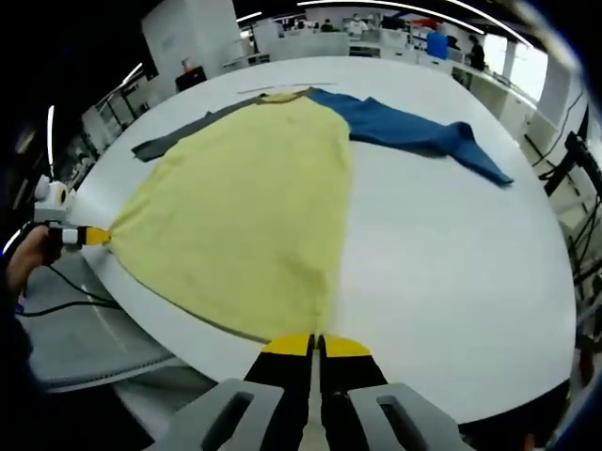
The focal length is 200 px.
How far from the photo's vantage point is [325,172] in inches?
7.65

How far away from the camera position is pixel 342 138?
21.8 centimetres

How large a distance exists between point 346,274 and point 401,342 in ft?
0.205

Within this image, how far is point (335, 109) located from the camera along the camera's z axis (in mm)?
272

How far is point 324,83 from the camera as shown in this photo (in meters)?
0.371

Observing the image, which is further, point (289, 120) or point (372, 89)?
point (372, 89)

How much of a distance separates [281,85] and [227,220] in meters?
0.455

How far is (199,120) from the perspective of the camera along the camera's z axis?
0.358 m

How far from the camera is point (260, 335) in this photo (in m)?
0.124

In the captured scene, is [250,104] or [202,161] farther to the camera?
[250,104]

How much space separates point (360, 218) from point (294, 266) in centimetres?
6.7

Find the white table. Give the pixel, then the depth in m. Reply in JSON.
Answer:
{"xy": [451, 272], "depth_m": 0.128}

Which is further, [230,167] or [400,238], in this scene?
[230,167]

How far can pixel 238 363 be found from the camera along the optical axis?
115 millimetres

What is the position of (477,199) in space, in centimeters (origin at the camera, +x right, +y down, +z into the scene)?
(18.0, -4.6, 15.9)

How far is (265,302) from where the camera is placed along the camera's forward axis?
0.136 metres

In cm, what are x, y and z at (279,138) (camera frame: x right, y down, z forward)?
(-4.4, -13.9, 24.0)

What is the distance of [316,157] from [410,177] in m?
0.105
